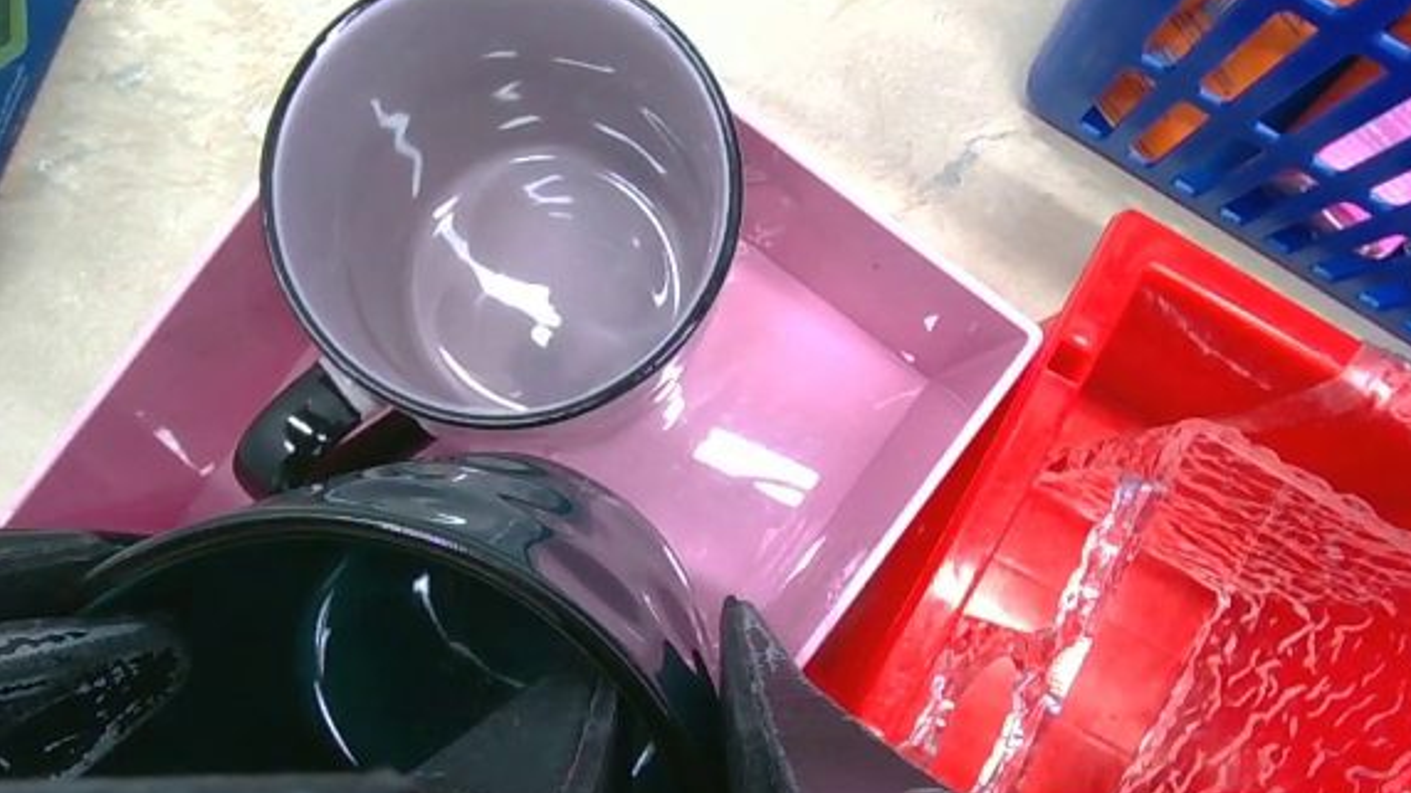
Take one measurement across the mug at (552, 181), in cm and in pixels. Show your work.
True size ≈ 8.8 cm
Endpoints: (269, 249), (735, 138)
Apparent size = √((735 - 269)² + (249 - 138)²) = 479 px
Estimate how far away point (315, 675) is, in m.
0.160
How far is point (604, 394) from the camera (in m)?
0.178
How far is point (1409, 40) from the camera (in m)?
0.178
